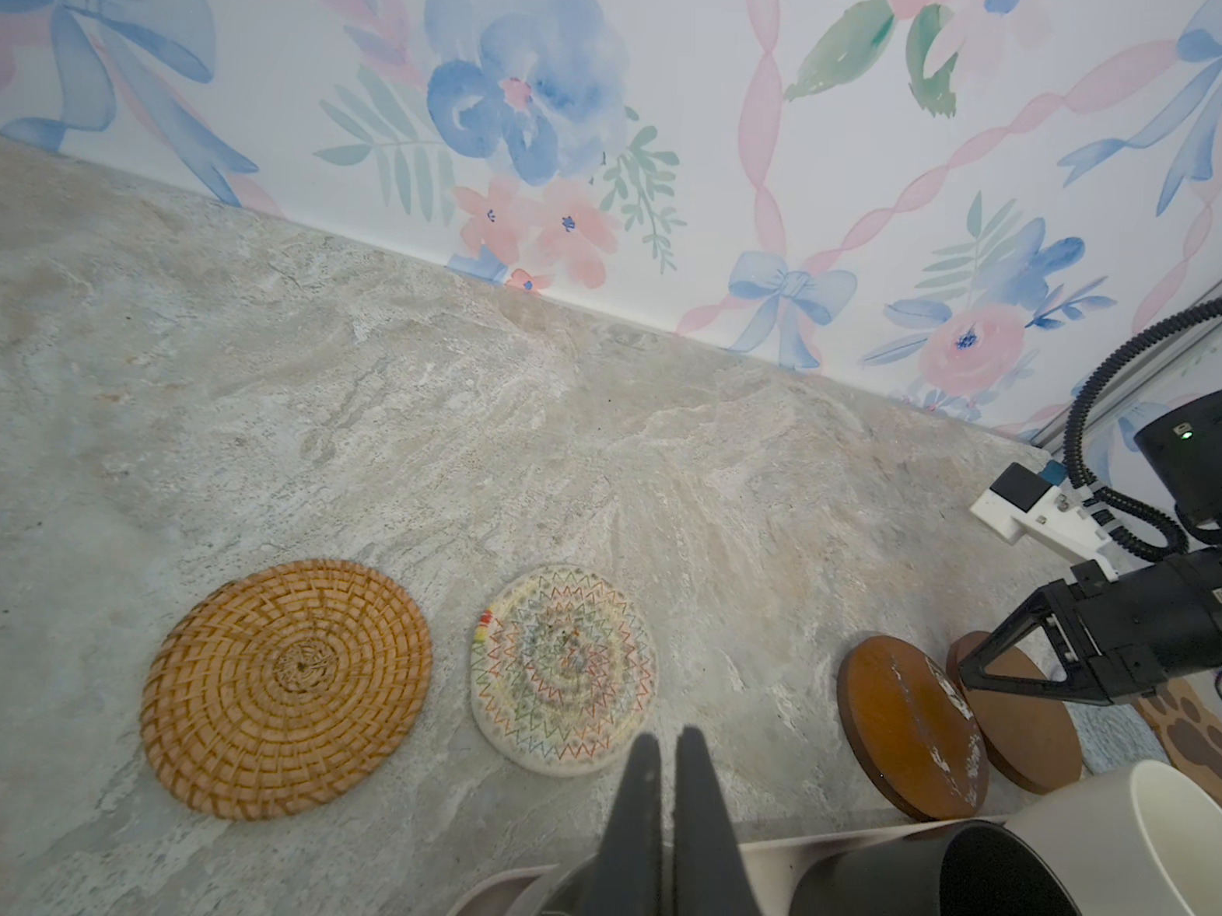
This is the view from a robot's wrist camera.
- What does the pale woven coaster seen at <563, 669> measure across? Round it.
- To fit around the pale woven coaster seen at <563, 669>, the fingers should spread 4 in.
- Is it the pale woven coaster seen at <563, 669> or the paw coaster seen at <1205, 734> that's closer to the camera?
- Comparing how far the pale woven coaster seen at <563, 669> and the paw coaster seen at <1205, 734> are from the camera, the nearer is the pale woven coaster.
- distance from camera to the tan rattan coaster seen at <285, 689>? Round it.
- The depth at the tan rattan coaster seen at <285, 689> is 9 in.
